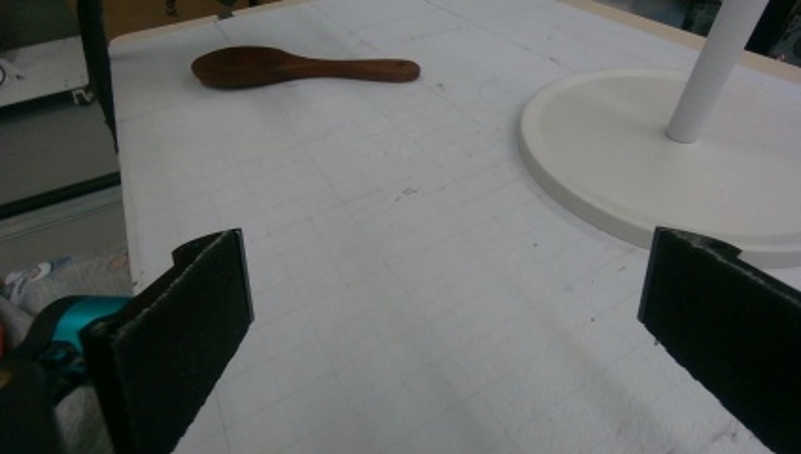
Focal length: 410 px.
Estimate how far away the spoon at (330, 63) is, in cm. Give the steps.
Actual size ≈ 20.2 cm
Endpoints: (191, 69), (410, 61)
Apparent size = √((410 − 191)² + (69 − 61)²) = 219 px
Depth = focal length × actual size / apparent size = 410 × 20.2 / 219 = 37.8 cm
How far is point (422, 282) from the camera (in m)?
0.20
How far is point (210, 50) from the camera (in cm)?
44.9
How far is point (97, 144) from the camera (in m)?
1.54
